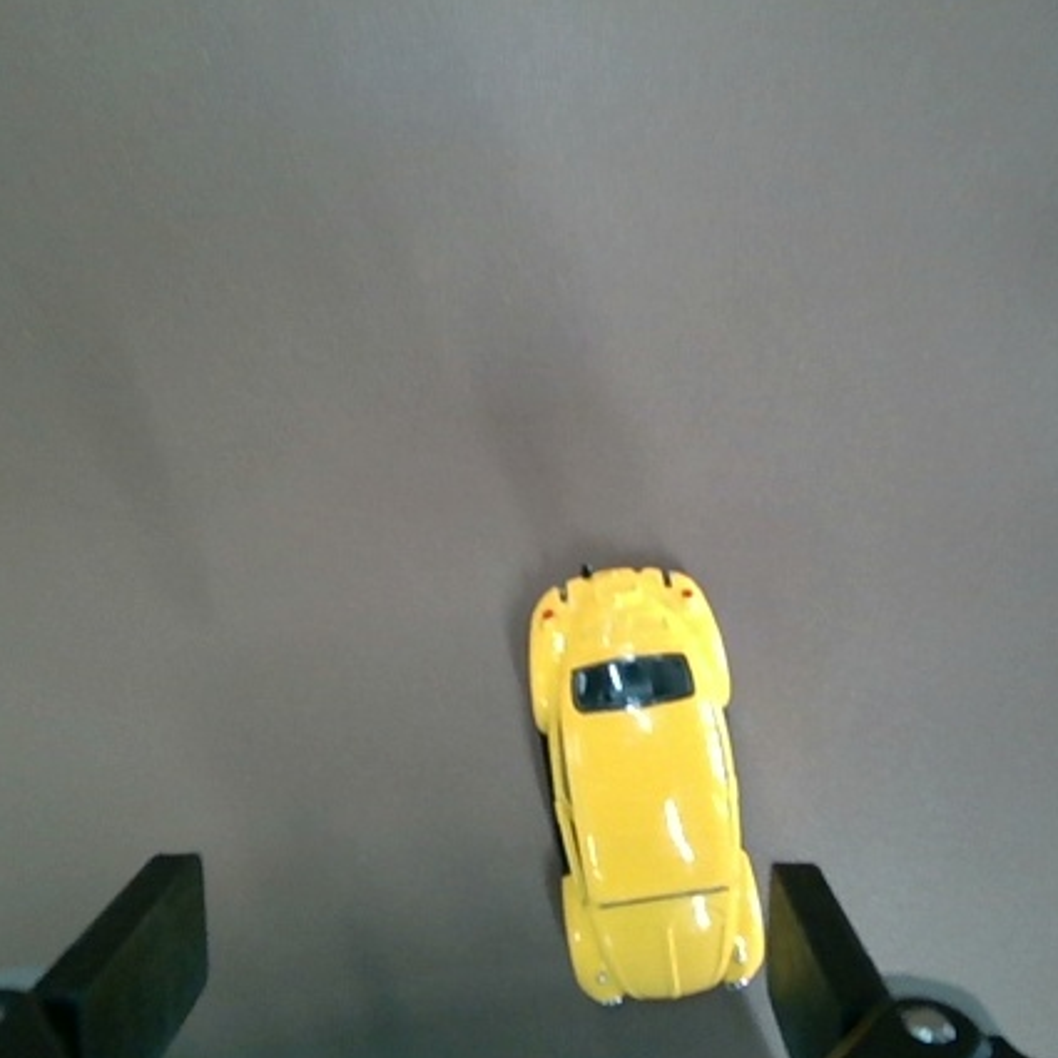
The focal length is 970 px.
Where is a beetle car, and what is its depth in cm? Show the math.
Pixel: (628, 646)
Edges: (614, 570), (671, 997)
Span in pixels = √((671 − 614)² + (997 − 570)²) = 431 px
True span ≈ 9.3 cm
Distance from the camera = focal length × true span / span in pixels = 970 × 9.3 / 431 = 20.9 cm
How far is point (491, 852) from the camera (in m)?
0.247
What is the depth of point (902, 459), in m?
0.236
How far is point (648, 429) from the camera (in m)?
0.234
